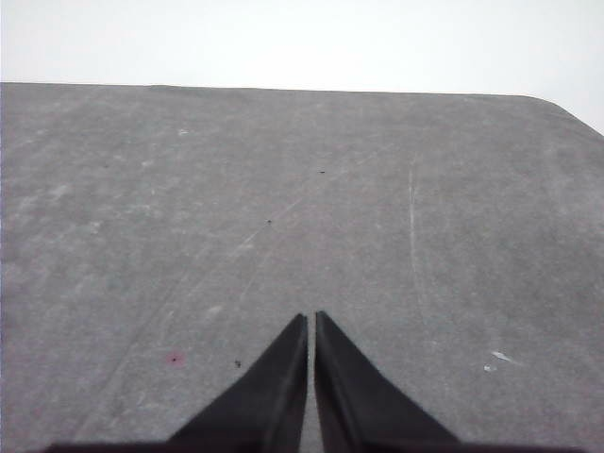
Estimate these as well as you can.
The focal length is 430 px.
Can you tell how far the surface at (477, 416) is from the camera, in centimeters? Reply in plain English.
Looking through the camera, the surface at (477, 416) is about 22.5 centimetres away.
how far apart the surface at (49, 127) and the surface at (466, 333)
(Unit: centimeters) Reply in plain English.
Taking depth into account, the surface at (49, 127) and the surface at (466, 333) are 52.5 centimetres apart.
Say which is nearer to the lens: the surface at (111, 143) or the surface at (490, 341). Reply in plain English.
Of the surface at (111, 143) and the surface at (490, 341), the one in front from the camera's view is the surface at (490, 341).
For this photo, is the surface at (49, 127) or the surface at (73, 193) closer to the camera? Reply in plain English.
Between the surface at (49, 127) and the surface at (73, 193), the one closer to the camera is the surface at (73, 193).
